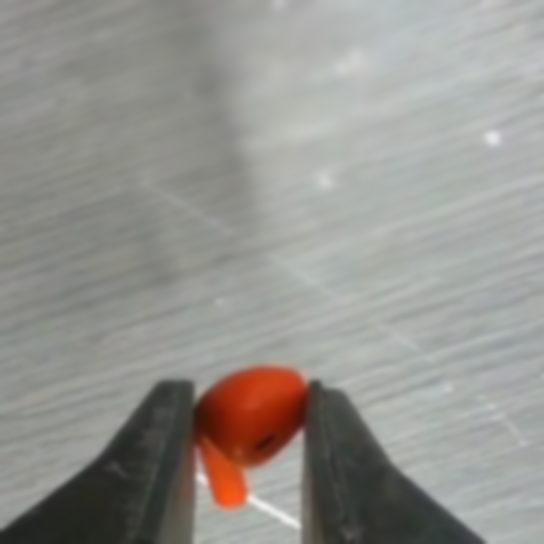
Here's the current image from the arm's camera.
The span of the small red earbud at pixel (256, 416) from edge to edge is 0.014 m.
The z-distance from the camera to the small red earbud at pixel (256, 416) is 0.136 m.
